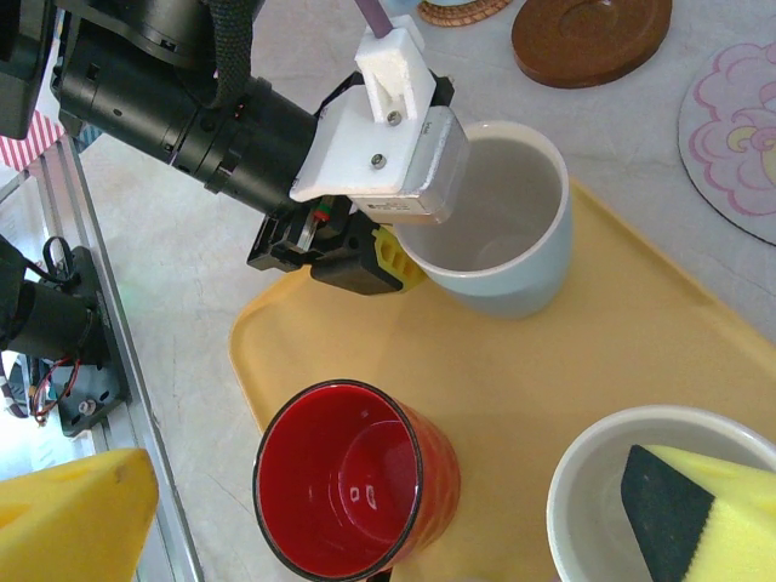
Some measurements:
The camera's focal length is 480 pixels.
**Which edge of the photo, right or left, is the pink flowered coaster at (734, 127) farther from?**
left

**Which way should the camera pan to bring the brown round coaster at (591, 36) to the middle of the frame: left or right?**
right

